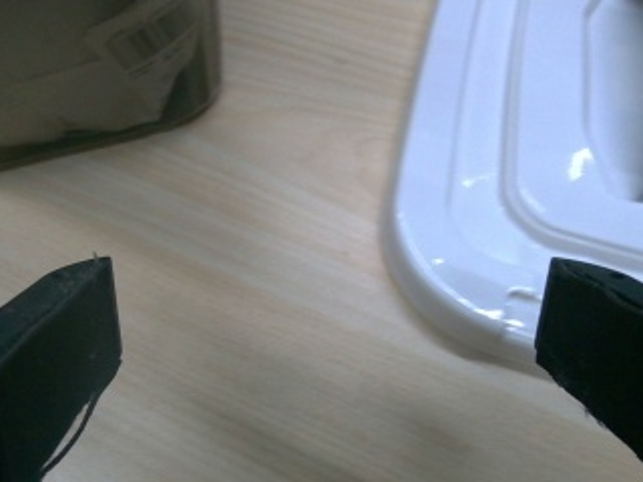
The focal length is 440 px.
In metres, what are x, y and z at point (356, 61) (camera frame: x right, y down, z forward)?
(0.015, -0.078, 0.191)

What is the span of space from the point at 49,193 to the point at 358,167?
0.113 metres

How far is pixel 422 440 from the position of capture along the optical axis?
12.0cm

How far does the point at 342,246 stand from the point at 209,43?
0.277 ft

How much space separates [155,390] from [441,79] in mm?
148

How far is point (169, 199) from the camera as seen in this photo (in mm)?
151

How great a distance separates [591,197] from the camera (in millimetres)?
154

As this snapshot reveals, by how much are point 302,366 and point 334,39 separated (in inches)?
5.77

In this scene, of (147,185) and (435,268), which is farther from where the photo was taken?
(147,185)

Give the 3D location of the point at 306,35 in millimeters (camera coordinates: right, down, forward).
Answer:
(-7, -94, 198)

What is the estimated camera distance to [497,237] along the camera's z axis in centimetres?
14.4

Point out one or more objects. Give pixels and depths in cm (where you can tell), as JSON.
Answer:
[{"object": "lid", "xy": [467, 201], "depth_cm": 14.7}, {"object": "clear box", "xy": [45, 91]}]

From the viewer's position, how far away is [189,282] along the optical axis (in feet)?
0.449

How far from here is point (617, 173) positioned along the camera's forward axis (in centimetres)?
16.4

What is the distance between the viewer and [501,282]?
0.426 feet

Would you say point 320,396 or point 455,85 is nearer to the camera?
point 320,396

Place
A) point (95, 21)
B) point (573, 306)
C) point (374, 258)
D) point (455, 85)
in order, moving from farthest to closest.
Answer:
point (455, 85) → point (374, 258) → point (95, 21) → point (573, 306)

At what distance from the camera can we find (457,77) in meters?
0.171
